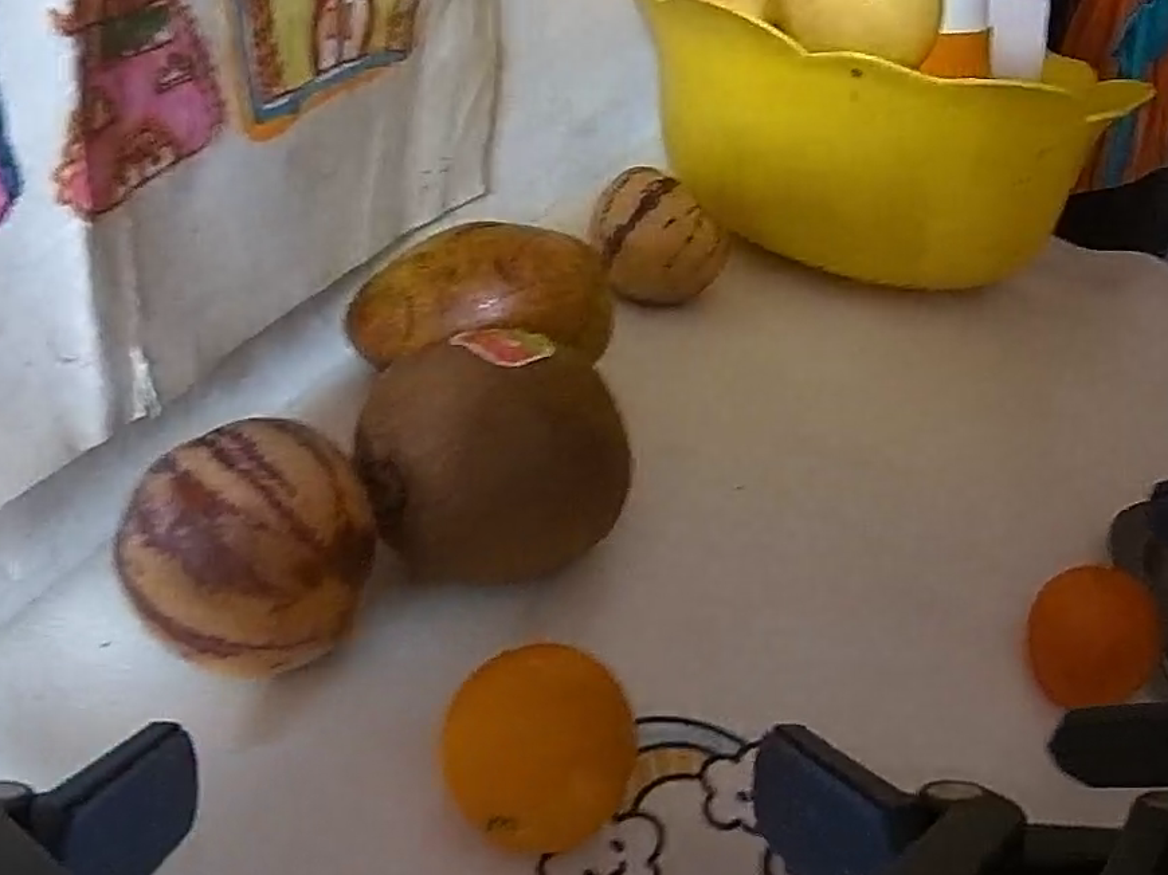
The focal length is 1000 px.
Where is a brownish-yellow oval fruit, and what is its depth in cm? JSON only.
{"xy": [243, 549], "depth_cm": 16.9}
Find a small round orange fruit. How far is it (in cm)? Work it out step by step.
Location: (541, 730)
Edge pixels: (539, 644), (539, 854)
Size in pixels = 854 − 644 = 210 px
Actual size ≈ 3.5 cm
Distance from the camera = focal length × actual size ÷ size in pixels = 1000 × 3.5 ÷ 210 = 16.7 cm
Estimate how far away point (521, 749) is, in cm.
15.5
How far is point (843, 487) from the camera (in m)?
0.26
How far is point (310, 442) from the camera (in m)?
0.18
